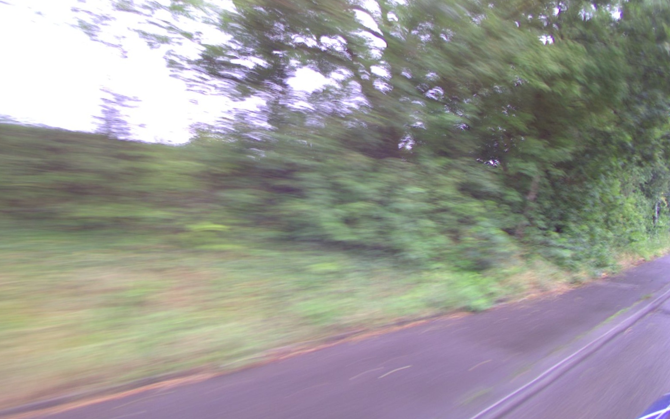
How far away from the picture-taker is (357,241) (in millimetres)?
6289

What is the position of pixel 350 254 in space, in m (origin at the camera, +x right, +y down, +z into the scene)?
(0.21, 0.64, 6.34)

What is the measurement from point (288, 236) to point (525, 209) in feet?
25.8

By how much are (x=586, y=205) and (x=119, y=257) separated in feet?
41.2

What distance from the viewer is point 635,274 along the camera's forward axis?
459 inches

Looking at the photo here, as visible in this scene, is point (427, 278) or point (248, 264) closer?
point (248, 264)

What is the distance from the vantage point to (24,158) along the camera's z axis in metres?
4.01

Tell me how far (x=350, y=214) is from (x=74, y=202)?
3.78 meters

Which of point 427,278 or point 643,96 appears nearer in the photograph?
point 427,278

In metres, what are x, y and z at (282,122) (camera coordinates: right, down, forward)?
(-0.77, -1.19, 6.08)

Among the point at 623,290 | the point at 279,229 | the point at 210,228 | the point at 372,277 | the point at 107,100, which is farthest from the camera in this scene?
the point at 623,290

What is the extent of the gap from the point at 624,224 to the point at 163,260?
695 inches

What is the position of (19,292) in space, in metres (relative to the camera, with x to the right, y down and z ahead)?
(-2.75, 0.70, 3.50)

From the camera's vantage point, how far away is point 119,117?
437cm

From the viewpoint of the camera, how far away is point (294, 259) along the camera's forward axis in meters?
5.58

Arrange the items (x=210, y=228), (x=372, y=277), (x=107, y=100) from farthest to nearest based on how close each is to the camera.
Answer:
1. (x=372, y=277)
2. (x=210, y=228)
3. (x=107, y=100)

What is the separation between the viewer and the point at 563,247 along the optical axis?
10.3 meters

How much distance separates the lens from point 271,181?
5.90 m

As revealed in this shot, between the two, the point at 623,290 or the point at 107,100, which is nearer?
the point at 107,100

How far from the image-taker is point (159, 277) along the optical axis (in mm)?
4294

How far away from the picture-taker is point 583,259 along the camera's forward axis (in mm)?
11639

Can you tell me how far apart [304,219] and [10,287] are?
3.47 metres

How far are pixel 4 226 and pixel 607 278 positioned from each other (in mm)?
11758
